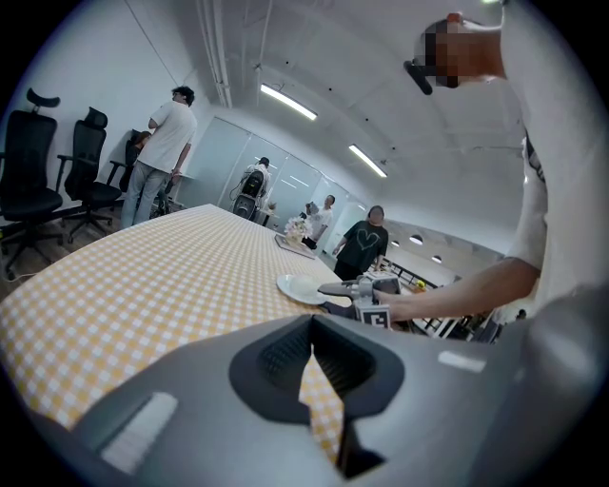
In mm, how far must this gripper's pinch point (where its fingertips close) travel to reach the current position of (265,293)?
241

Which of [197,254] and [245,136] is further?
[245,136]

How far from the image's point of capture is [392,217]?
410.8 centimetres

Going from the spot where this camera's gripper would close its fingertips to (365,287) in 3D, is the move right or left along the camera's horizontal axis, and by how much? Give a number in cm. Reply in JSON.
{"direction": "right", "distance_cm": 12.2}

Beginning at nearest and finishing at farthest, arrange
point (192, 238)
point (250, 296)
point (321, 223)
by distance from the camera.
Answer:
point (250, 296) → point (192, 238) → point (321, 223)

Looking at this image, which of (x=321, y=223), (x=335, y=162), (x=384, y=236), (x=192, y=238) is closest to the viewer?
(x=192, y=238)

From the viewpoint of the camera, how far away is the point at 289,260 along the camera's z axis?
62.7 centimetres

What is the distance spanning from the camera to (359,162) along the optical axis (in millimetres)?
3964

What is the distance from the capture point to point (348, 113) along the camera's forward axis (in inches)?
97.23

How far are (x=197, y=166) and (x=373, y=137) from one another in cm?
426.9

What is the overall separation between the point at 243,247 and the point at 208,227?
0.564 feet

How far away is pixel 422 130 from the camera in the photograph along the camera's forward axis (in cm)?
202.5

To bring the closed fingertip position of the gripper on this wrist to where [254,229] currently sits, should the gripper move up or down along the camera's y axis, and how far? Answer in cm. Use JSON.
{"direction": "up", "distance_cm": 14.2}

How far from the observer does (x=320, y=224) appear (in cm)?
275.0

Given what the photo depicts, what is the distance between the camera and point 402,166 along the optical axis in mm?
3415

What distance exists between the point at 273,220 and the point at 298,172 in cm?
144.0

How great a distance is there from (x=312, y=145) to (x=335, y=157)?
0.78 metres

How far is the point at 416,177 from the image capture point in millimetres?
3545

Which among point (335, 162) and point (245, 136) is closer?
point (245, 136)

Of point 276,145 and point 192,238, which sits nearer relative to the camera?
point 192,238

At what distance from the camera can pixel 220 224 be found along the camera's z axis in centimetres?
60.1

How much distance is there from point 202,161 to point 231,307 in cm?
394.3

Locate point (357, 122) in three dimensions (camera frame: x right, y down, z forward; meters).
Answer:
(1.149, -2.791, 2.598)

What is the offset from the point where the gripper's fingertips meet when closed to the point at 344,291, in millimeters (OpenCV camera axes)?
(86, 63, 229)

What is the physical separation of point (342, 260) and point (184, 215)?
1.84m

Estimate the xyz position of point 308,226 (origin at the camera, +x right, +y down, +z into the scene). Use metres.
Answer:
(0.014, -0.124, 1.016)

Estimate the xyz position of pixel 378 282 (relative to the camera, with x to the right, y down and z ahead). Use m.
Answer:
(0.168, 0.089, 0.312)
